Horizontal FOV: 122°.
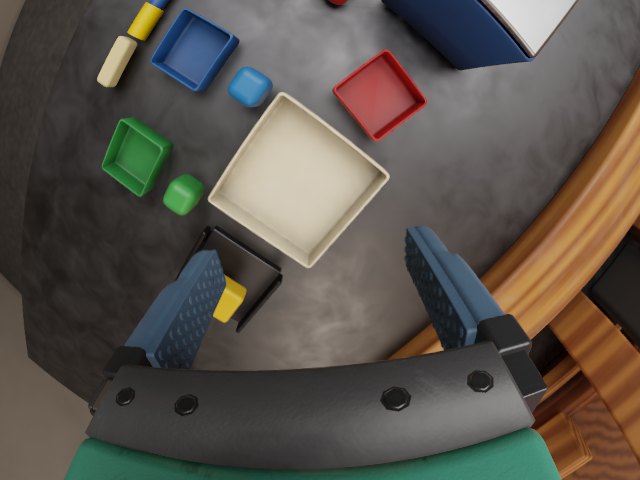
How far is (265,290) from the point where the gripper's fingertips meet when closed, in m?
0.270

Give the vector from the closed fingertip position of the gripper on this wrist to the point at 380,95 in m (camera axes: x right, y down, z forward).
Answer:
(0.067, -0.160, 0.166)

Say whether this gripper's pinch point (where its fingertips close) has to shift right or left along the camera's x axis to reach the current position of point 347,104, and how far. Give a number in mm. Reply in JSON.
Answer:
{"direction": "right", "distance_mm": 30}

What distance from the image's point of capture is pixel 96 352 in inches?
18.90

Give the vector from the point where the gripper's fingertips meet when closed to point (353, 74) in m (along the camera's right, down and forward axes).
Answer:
(0.035, -0.165, 0.134)

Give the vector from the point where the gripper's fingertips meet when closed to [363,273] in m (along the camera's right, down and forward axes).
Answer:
(0.060, 0.036, 0.265)

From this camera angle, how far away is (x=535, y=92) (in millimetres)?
275

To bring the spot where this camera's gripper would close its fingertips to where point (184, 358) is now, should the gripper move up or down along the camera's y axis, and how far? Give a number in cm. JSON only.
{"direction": "down", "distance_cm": 2.9}

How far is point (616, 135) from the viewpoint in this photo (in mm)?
252

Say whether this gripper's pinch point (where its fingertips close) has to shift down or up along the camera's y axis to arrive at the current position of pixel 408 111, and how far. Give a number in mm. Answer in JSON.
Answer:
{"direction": "up", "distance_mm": 142}

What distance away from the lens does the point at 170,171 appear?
1.064ft

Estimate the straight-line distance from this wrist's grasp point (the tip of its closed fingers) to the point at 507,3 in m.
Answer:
0.217

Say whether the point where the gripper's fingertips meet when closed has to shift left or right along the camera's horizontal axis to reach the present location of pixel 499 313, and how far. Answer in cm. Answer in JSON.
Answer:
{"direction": "right", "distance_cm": 4.7}

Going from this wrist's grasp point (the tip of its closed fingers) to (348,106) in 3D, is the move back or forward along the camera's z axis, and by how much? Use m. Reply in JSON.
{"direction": "forward", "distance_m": 0.148}

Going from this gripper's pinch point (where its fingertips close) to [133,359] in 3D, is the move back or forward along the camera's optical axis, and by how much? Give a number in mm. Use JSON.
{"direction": "back", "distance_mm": 60}

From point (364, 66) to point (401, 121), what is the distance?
0.066 m

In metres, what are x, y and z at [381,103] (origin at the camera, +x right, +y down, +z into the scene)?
(0.065, -0.145, 0.291)

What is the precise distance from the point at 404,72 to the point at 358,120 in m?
0.068

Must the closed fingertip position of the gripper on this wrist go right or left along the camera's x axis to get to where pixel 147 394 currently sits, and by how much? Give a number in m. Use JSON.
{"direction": "left", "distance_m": 0.029}

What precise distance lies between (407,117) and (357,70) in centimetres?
6.8
